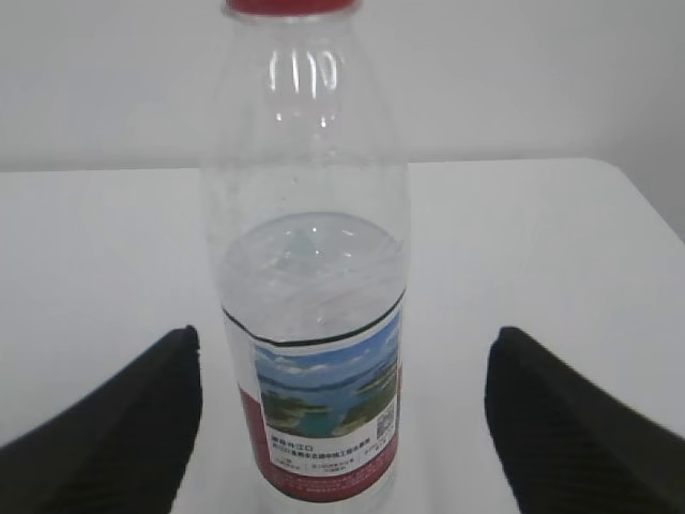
nearer of the spot at pixel [93, 452] and the spot at pixel [412, 361]: The spot at pixel [93, 452].
nearer of the bottle seen at [316, 290] and the spot at pixel [4, 25]: The bottle seen at [316, 290].
nearer of the spot at pixel [335, 296] and the spot at pixel [445, 203]: The spot at pixel [335, 296].
